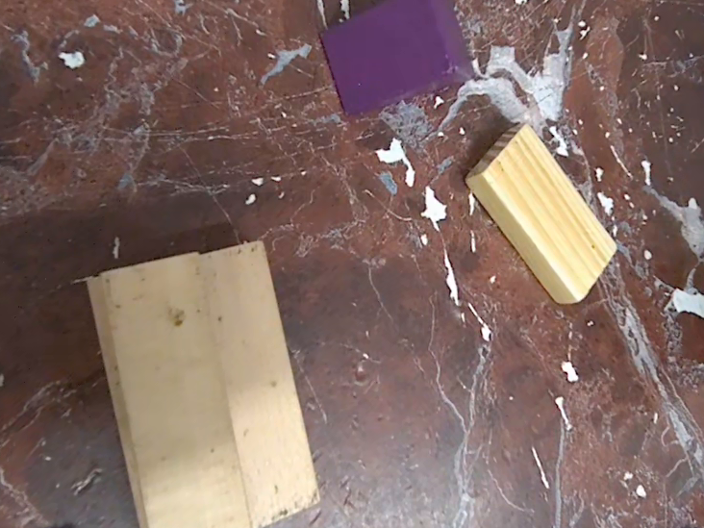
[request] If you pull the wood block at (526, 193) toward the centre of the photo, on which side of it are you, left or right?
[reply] left
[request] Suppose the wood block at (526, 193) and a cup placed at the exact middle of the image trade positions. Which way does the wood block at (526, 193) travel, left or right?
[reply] left
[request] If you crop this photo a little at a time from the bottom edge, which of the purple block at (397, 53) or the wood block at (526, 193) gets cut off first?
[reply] the wood block
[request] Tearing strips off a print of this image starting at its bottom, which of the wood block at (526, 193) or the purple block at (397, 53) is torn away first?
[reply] the wood block
